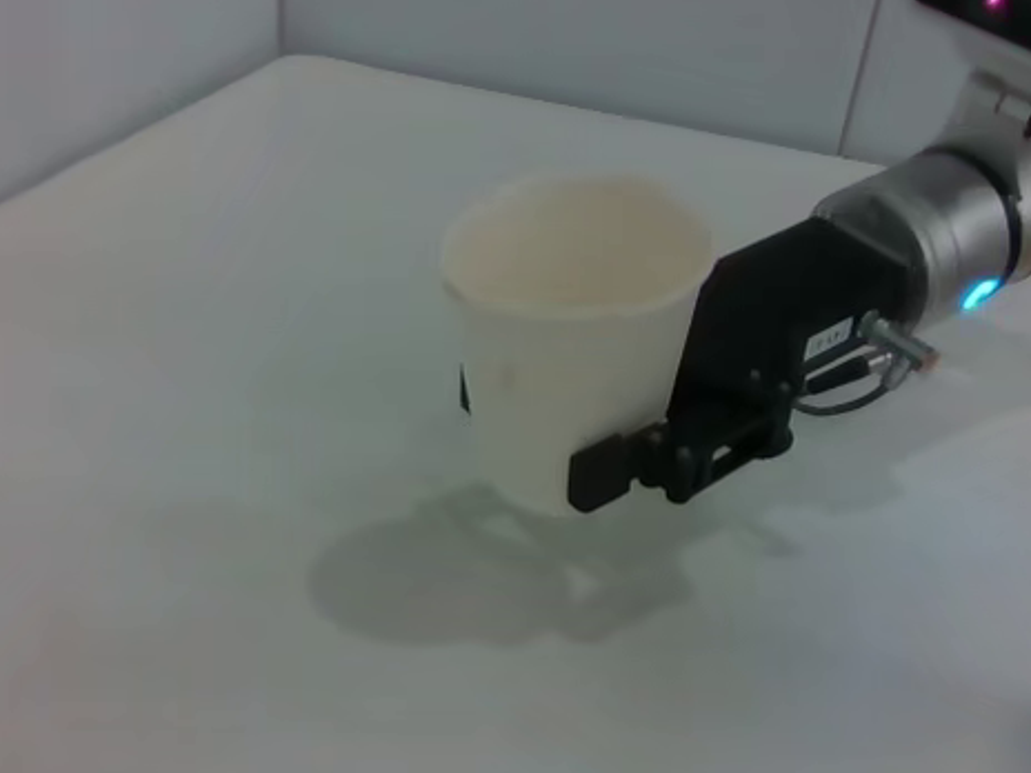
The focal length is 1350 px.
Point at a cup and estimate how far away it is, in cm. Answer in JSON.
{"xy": [576, 332], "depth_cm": 36.8}
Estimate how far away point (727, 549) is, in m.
0.497
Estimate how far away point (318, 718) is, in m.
0.401
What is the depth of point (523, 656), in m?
0.435
